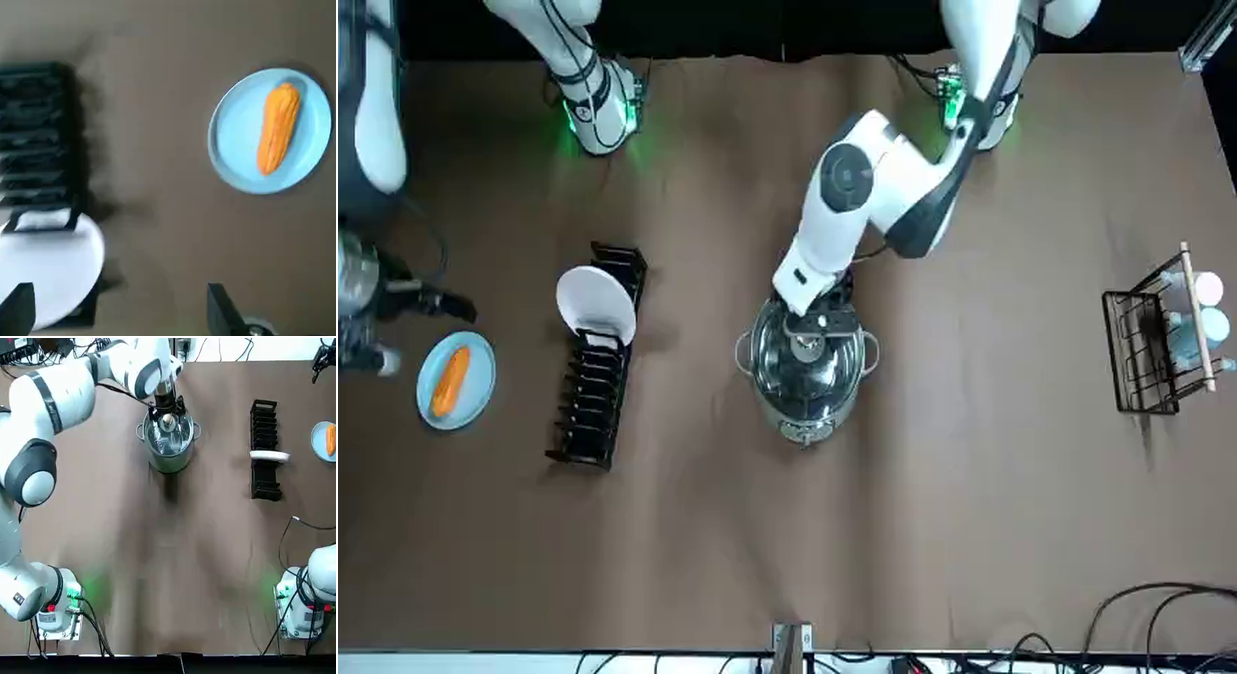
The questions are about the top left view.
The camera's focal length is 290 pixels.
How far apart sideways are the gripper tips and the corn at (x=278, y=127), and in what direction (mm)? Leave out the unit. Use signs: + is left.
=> -205
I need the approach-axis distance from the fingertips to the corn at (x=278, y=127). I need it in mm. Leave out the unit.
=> 271
